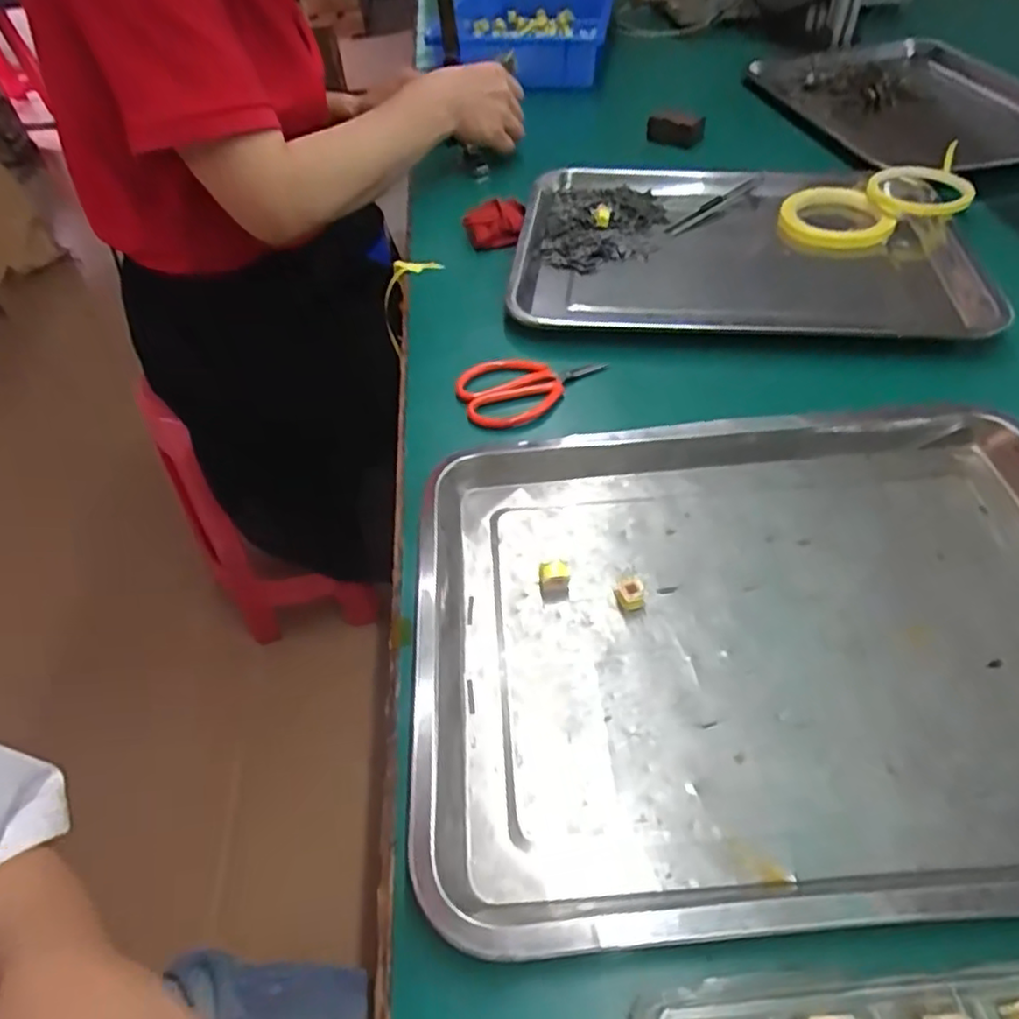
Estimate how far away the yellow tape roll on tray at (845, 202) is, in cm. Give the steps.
Edge pixels: (778, 220), (897, 220)
True span ~ 11.9 cm
Apparent span = 897 - 778 = 119 px
Focal length ~ 670 px
Distance = focal length * true span / apparent span = 670 * 11.9 / 119 = 67.0 cm
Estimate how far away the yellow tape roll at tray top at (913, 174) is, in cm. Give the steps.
Edge pixels: (865, 190), (955, 153)
True span ~ 9.6 cm
Apparent span = sqrt((955 - 865)**2 + (190 - 153)**2) = 97 px
Distance = focal length * true span / apparent span = 670 * 9.6 / 97 = 66.3 cm
